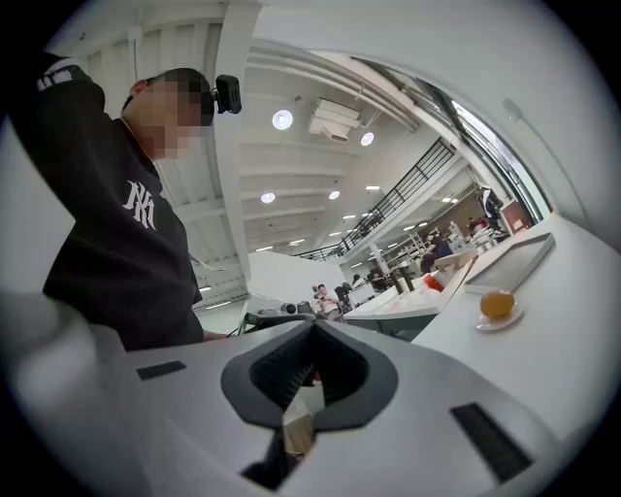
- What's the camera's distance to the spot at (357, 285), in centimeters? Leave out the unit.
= 439.0
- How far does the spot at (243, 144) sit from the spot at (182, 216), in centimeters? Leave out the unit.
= 341.7
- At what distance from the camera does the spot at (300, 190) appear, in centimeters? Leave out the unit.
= 610.8
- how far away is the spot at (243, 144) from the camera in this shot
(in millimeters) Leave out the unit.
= 3665
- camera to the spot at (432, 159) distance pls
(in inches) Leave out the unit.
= 158.9
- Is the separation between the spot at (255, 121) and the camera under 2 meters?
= Nope
